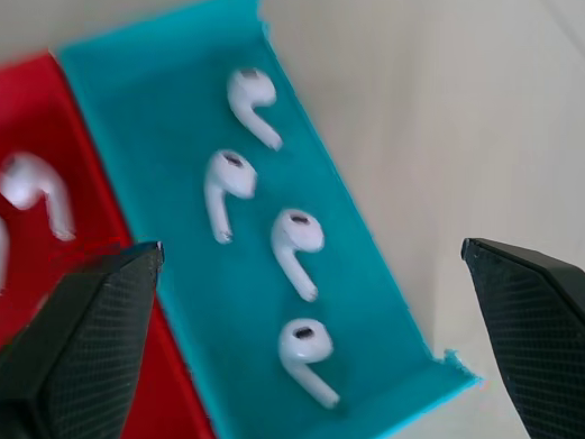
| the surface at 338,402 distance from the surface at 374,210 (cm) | 8 |
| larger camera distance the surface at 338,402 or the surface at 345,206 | surface at 345,206 |
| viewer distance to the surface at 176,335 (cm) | 16 |
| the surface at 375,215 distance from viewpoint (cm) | 19 |
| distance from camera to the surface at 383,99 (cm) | 20 |
